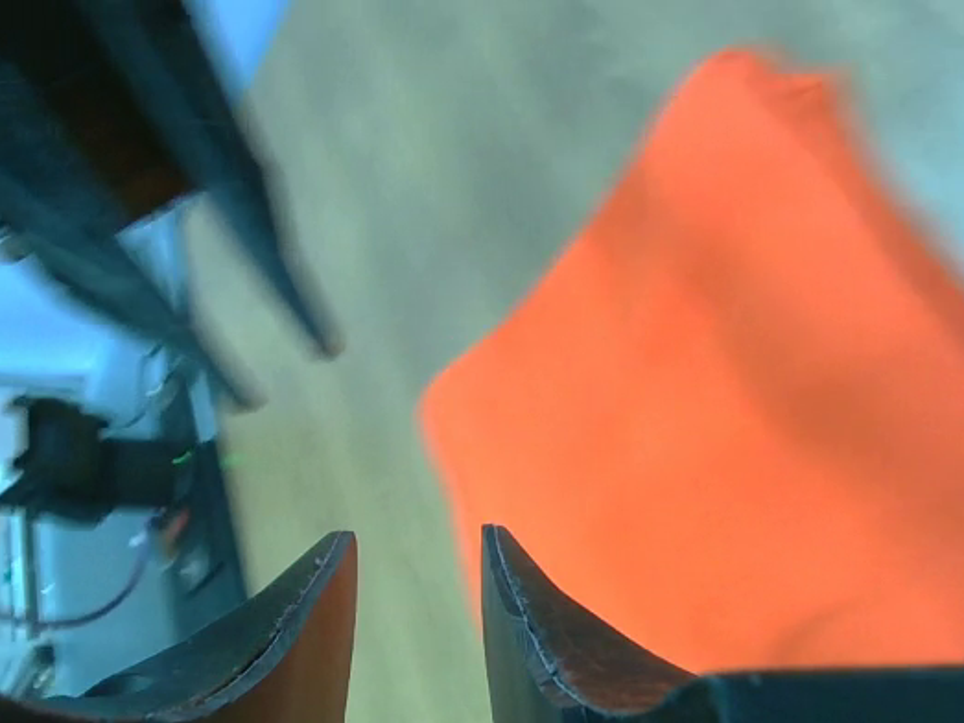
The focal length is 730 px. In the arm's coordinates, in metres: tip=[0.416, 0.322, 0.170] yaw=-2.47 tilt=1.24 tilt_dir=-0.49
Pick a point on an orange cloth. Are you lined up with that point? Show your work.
Orange cloth: pixel (743, 423)
Going straight down, the gripper lands at: (742, 552)
Error right in the image: about 0.005 m
Error up in the image: about 0.042 m
Image right, in the arm's axes = (cos(yaw), sin(yaw)) = (cos(-2.47), sin(-2.47)) = (-0.783, -0.622)
Image up, in the arm's axes = (-sin(yaw), cos(yaw)) = (0.622, -0.783)
Move = error right * image right + error up * image up = 0.005 * (-0.783, -0.622) + 0.042 * (0.622, -0.783) = (0.022, -0.036) m
Goal = tip + move = (0.416, 0.322) + (0.022, -0.036) = (0.438, 0.286) m
Length of the move = sqrt(0.022^2 + (-0.036)^2) = 0.042 m
Lined up (within 0.02 m)? 0.042 >= 0.02, so no
